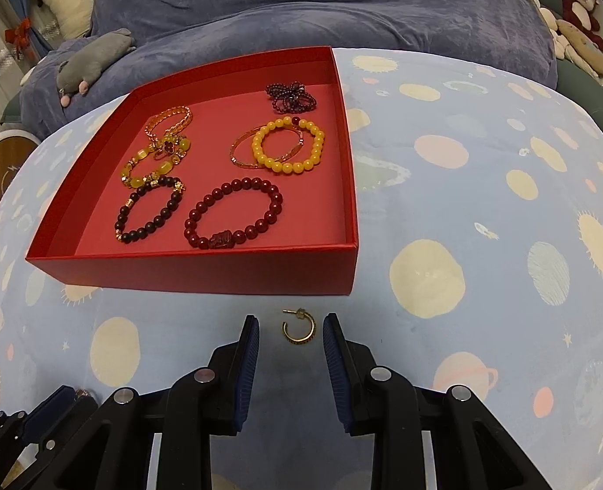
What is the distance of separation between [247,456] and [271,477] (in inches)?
0.67

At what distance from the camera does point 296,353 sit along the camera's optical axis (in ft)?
0.42

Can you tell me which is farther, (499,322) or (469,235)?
(469,235)

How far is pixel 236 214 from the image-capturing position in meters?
0.18

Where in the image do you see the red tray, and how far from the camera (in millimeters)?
(200, 271), 122 millimeters

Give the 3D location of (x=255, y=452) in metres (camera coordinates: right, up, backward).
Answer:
(-0.021, -0.101, -0.103)

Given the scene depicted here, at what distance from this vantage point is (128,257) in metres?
0.11

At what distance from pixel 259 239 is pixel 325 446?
0.400 ft

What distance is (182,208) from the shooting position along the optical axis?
0.19m

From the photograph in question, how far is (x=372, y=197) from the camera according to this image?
0.567ft

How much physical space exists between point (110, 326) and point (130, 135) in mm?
227

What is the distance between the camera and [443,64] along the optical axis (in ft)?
0.95

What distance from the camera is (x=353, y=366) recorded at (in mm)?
82

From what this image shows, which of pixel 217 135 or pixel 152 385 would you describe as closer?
pixel 152 385

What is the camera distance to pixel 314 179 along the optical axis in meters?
0.18

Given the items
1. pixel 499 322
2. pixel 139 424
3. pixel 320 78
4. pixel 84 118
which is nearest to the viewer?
pixel 139 424

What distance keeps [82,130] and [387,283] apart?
1.772 ft

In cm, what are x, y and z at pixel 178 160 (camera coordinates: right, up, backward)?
(-10.9, 7.7, -21.8)
